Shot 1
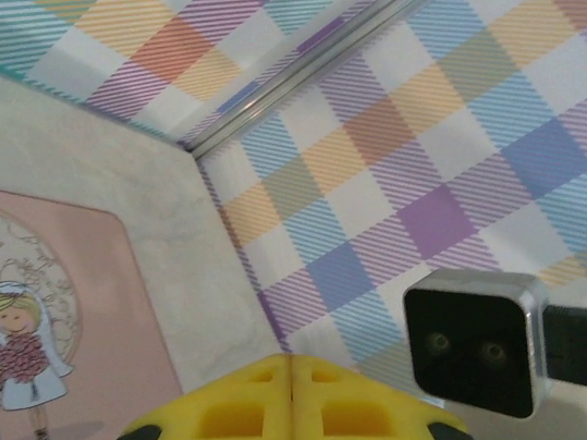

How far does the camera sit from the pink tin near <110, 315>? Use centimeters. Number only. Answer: 29
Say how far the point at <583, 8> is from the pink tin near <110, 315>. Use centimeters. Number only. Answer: 73
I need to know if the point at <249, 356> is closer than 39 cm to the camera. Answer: No.
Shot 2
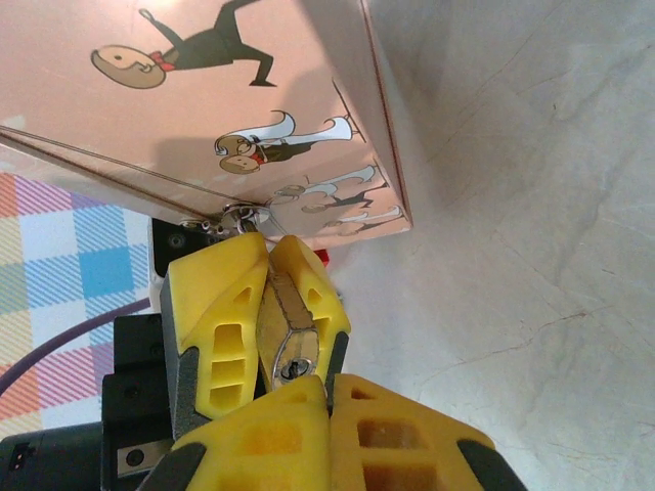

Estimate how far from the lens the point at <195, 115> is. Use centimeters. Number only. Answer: 10
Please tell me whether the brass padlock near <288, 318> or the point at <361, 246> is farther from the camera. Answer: point at <361, 246>
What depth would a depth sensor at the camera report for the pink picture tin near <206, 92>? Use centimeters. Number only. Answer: 9
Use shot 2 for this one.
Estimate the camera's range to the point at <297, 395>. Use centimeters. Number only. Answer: 8
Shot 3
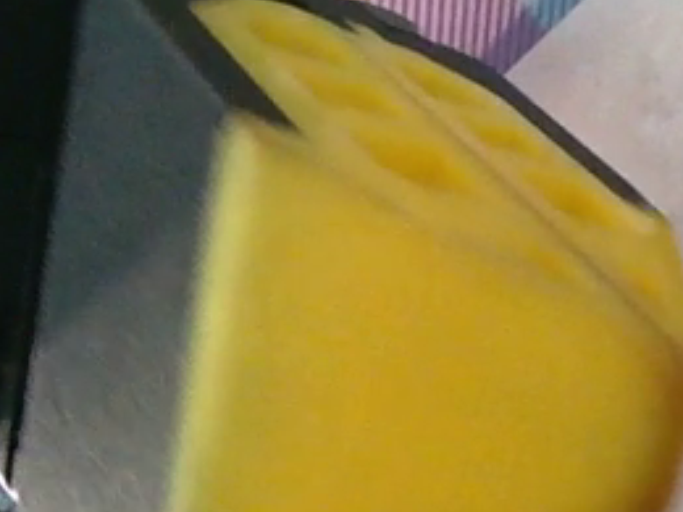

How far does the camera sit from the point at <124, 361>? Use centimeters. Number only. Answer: 9
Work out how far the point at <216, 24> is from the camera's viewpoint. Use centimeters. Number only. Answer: 10
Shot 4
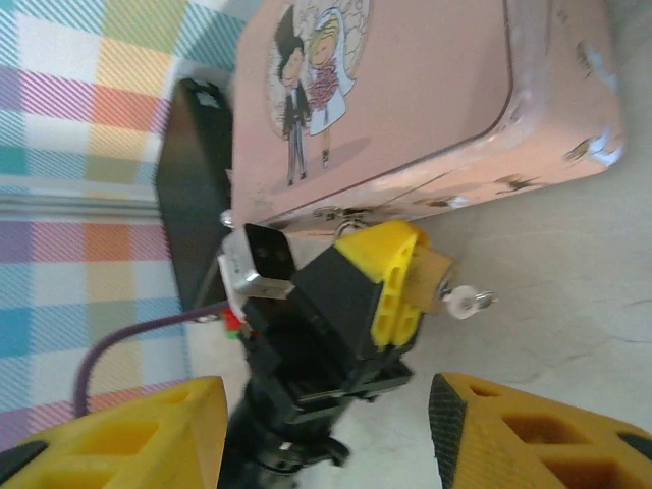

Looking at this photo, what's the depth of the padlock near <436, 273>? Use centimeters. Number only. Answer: 19
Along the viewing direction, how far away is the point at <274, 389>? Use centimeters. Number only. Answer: 19
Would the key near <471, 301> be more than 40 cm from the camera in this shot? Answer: No.
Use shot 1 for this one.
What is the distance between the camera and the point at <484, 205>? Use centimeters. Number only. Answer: 64
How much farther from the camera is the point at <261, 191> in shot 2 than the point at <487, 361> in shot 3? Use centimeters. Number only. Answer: 7
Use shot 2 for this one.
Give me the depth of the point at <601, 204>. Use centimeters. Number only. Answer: 16
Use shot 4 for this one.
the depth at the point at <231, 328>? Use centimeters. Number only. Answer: 51
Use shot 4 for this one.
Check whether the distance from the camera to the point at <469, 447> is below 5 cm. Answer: No.
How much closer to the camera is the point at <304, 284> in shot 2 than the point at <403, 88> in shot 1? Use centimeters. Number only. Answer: 57
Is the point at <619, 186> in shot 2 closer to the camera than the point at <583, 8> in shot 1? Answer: Yes.
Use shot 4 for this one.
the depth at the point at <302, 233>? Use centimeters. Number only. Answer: 29
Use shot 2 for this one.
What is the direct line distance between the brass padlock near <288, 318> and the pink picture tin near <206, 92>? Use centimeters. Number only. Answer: 6
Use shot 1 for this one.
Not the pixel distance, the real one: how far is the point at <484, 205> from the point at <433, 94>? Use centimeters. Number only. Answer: 19
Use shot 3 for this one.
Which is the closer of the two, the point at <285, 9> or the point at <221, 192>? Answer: point at <221, 192>
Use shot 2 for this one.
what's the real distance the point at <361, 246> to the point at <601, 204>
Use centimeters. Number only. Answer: 23
